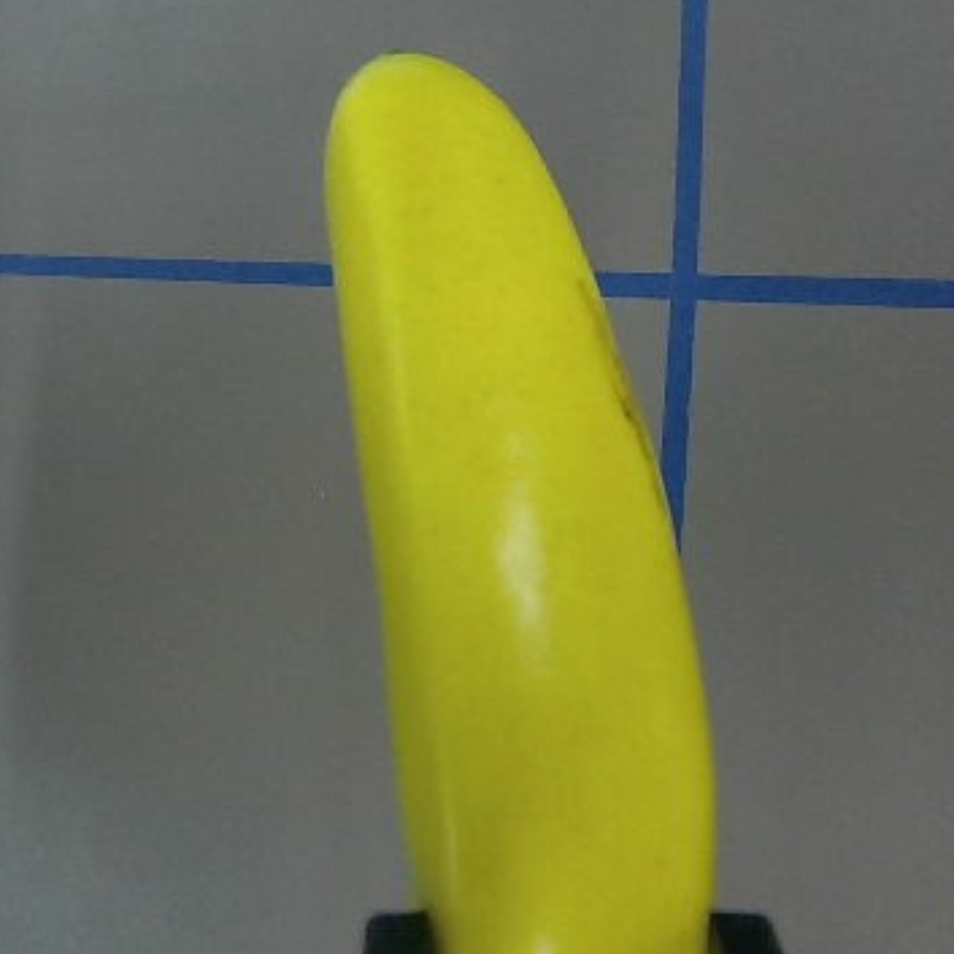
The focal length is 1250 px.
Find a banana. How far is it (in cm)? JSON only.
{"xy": [552, 741], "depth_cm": 14.2}
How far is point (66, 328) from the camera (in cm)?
60.7
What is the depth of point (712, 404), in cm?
46.5
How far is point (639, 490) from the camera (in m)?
0.160
